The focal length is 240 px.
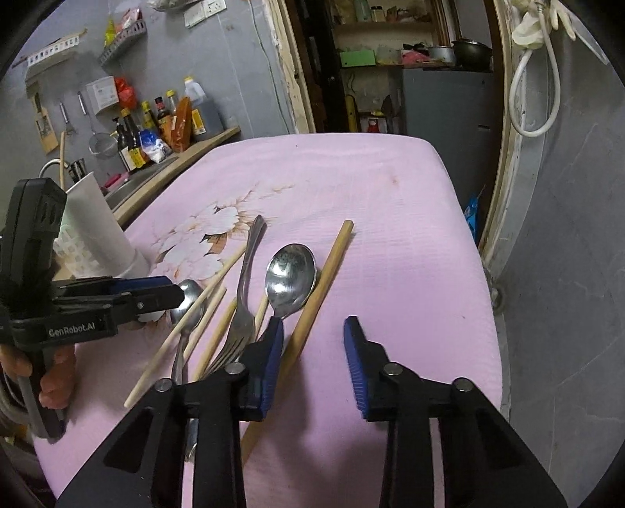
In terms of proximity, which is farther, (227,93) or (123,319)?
(227,93)

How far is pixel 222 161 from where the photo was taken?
1.323 ft

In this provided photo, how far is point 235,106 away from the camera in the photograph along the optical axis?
26.80 inches

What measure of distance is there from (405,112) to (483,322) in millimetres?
1050

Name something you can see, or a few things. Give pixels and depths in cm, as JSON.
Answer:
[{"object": "thick chopstick", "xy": [324, 281], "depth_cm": 15.2}, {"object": "large spoon", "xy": [291, 276], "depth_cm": 14.7}, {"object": "table", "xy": [391, 219], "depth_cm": 19.2}]

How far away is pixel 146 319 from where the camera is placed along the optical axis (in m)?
0.168

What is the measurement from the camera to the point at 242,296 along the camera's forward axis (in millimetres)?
170

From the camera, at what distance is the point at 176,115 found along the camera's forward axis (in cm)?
61.9

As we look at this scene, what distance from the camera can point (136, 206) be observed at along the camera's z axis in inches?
16.80

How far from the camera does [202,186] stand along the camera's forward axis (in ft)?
1.135

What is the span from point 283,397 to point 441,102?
114.7 cm

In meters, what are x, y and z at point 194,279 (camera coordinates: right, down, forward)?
(-0.102, 0.017, 0.194)

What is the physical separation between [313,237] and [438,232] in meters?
0.103

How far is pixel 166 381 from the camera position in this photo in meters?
0.064

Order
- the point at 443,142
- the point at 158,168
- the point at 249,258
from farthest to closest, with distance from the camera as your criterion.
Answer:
the point at 443,142
the point at 158,168
the point at 249,258

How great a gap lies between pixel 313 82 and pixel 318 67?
645mm

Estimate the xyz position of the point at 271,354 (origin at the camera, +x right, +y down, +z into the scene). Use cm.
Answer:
(-1.6, 3.9, 9.4)

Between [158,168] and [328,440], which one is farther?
[158,168]
